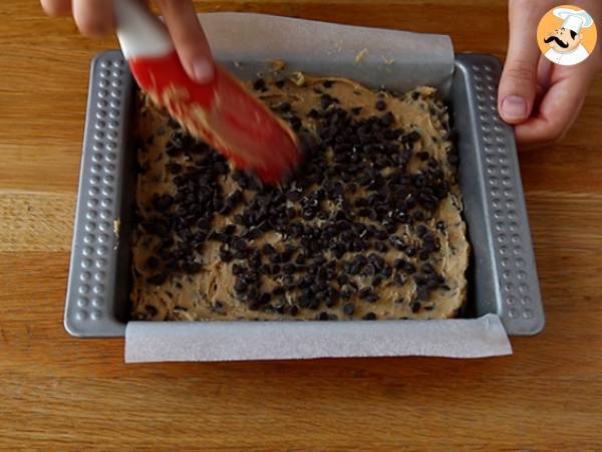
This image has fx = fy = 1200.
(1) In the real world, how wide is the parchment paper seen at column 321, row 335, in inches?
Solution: 8.6 in
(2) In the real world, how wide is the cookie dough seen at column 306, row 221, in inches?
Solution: 8.2 in
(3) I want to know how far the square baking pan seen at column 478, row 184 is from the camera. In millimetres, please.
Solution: 766 mm
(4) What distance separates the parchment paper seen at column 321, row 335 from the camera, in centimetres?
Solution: 69.6 cm
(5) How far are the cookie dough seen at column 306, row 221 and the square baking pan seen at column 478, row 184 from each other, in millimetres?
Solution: 112 mm
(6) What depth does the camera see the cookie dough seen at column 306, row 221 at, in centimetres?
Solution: 77.0 cm
